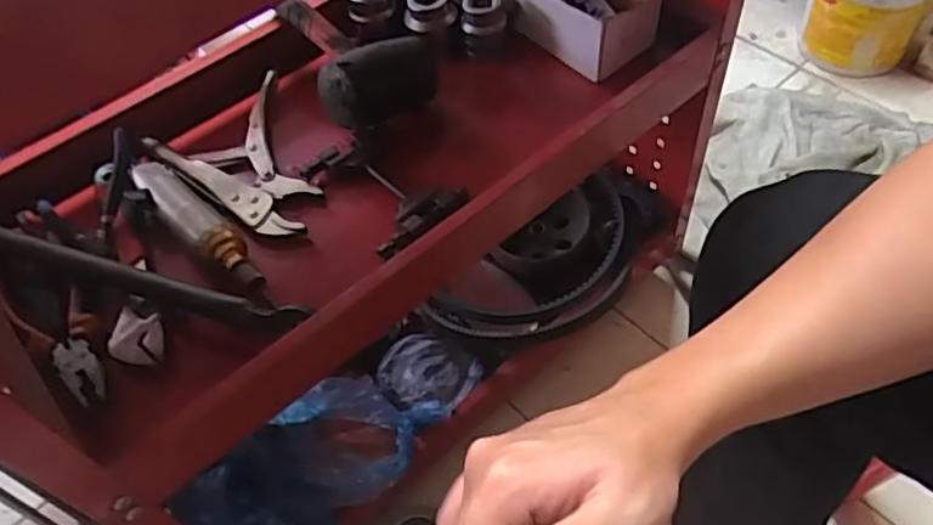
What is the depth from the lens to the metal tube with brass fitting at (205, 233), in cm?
61.4
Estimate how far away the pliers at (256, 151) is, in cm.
68.2
